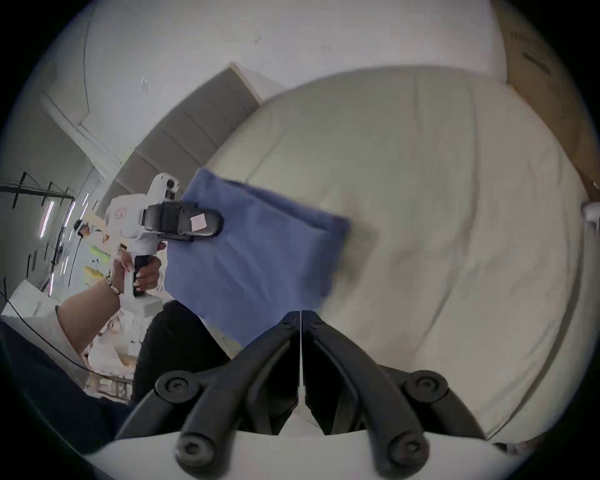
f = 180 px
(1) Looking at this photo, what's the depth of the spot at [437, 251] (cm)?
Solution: 18.1 cm or so.
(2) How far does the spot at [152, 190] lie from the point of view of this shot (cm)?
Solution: About 19.5 cm from the camera.
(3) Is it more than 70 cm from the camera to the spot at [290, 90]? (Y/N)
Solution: Y
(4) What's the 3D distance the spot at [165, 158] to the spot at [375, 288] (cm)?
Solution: About 95.8 cm.
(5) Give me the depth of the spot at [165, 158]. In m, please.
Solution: The camera is 0.626 m from the spot at [165, 158].
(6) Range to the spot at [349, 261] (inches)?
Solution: Its depth is about 9.2 in.
